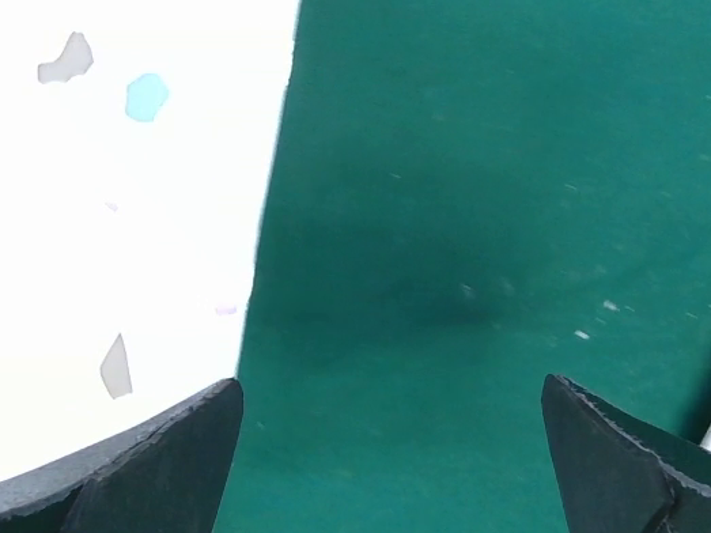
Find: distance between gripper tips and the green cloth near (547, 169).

3.1 in

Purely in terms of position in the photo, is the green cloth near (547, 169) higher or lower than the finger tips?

higher

